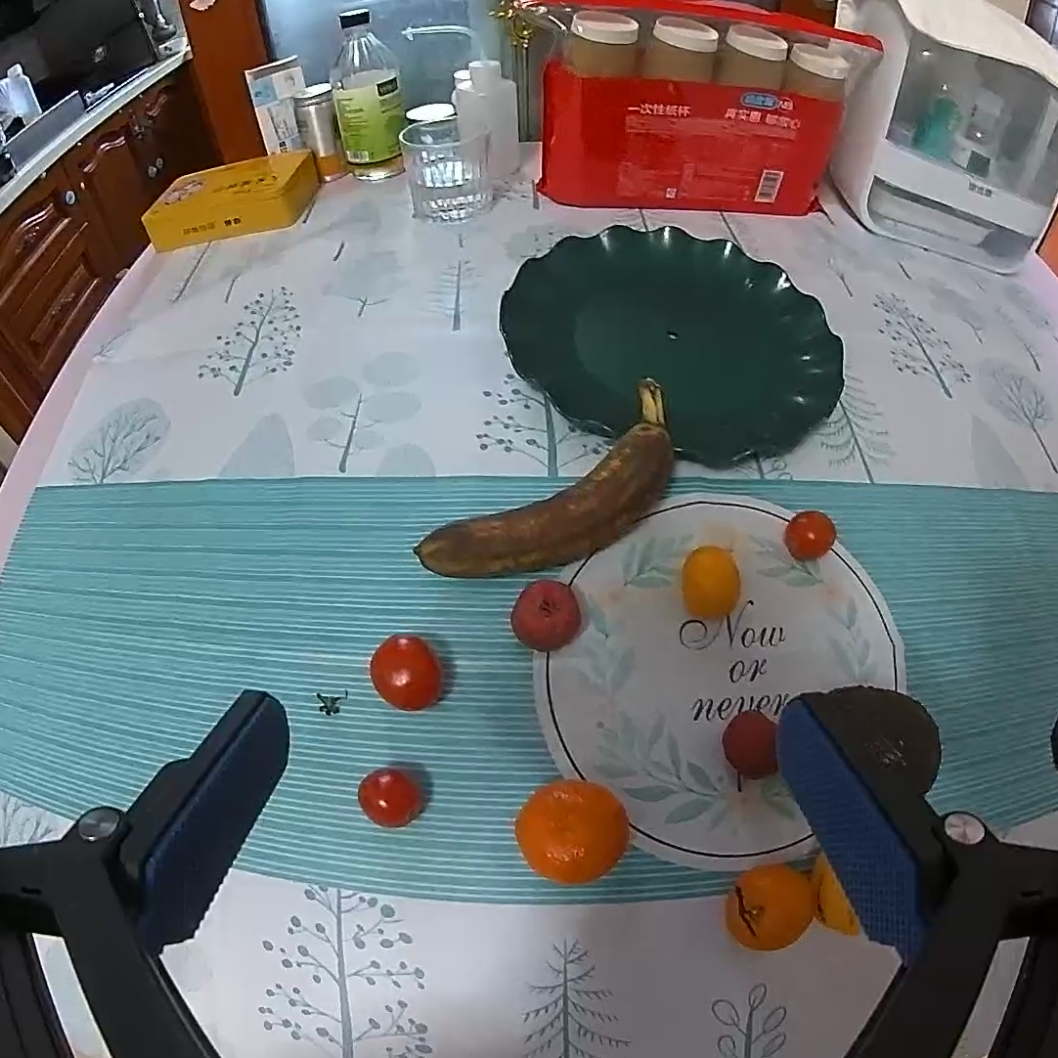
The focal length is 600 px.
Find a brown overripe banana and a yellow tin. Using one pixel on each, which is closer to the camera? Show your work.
Brown overripe banana: at (558, 513), depth ≈ 29.8 cm
Yellow tin: at (231, 200), depth ≈ 48.9 cm
Depths: 29.8 < 48.9
Answer: brown overripe banana
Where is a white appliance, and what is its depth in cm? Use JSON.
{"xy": [961, 121], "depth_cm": 37.6}
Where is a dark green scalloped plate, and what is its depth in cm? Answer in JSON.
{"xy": [734, 297], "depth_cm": 42.4}
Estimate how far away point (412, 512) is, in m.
0.339
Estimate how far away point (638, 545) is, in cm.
32.5
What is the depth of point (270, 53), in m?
0.497
